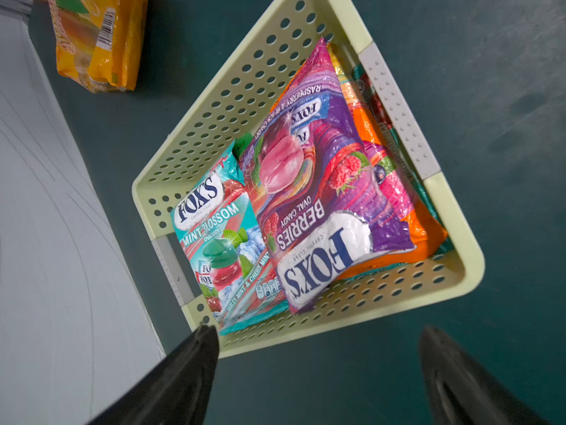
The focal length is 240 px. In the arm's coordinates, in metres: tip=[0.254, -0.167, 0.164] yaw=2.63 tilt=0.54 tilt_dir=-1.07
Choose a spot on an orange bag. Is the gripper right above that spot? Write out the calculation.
Orange bag: at (420, 228)
Where the gripper would land: (391, 231)
Gap right in the picture ≈ 0.029 m
Gap up in the picture ≈ 0.020 m
Picture right, in the arm's axes = (cos(yaw), sin(yaw)) = (cos(2.63), sin(2.63)) = (-0.872, 0.490)
Picture up, in the arm's axes = (-sin(yaw), cos(yaw)) = (-0.490, -0.872)
Move = gap right × picture right + gap up × picture up = 0.029 × (-0.872, 0.490) + 0.020 × (-0.490, -0.872) = (-0.035, -0.003) m
Goal = tip + move = (0.254, -0.167) + (-0.035, -0.003) = (0.219, -0.170) m
Distance to move = √((-0.035)² + (-0.003)²) = 0.035 m
Lined up (within 0.02 m)? 0.035 ≥ 0.02, so no
